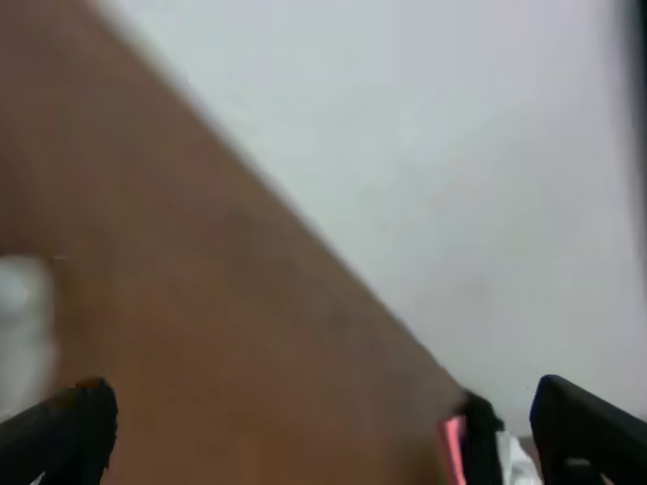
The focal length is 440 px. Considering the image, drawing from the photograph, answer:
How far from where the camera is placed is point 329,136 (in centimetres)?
45.0

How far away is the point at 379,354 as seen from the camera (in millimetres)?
643

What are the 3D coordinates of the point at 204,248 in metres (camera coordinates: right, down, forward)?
(-0.107, 0.005, 0.390)

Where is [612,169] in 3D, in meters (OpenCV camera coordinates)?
(0.325, -0.083, 0.494)

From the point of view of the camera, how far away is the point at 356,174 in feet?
1.596

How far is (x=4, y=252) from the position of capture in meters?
0.237

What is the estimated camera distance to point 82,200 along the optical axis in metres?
0.296

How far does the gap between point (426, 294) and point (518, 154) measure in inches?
9.84

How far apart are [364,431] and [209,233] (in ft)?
1.012

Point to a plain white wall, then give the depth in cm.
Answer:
[448, 160], 47.7 cm

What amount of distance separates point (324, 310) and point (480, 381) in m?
0.464

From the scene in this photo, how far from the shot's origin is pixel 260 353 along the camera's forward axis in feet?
1.336

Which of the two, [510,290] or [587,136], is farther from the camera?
[510,290]

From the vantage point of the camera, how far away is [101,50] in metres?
0.364

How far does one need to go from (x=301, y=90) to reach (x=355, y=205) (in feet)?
0.511

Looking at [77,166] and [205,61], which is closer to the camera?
[77,166]

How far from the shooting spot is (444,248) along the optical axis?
577mm

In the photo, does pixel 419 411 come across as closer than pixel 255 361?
No
